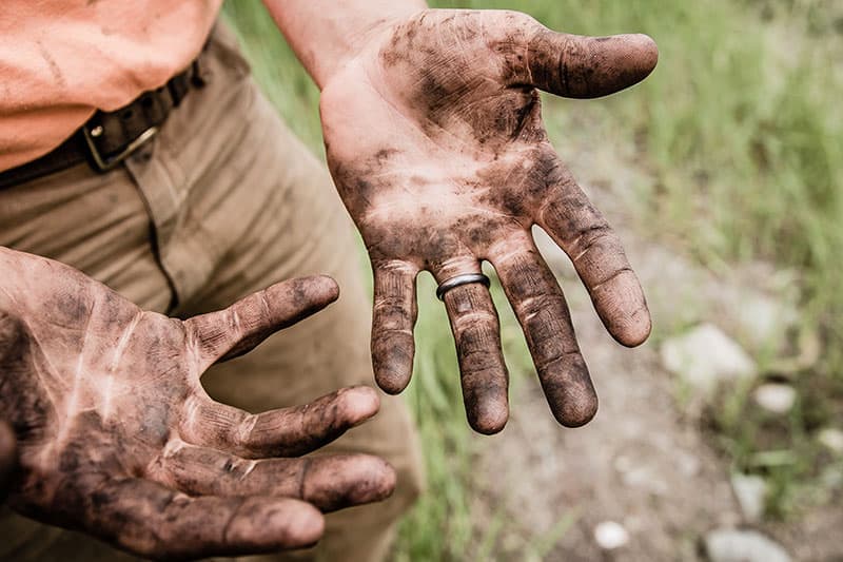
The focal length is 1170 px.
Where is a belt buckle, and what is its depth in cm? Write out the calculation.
Pixel: (119, 156)
Edges: (91, 153), (157, 132)
Apparent span = √((157 - 91)² + (153 - 132)²) = 69 px
Physical span ≈ 4.0 cm
Depth = focal length × physical span / apparent span = 1170 × 4.0 / 69 = 67.8 cm
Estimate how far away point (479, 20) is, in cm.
64.5
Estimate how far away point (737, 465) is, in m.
0.996
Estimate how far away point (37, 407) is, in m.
0.553
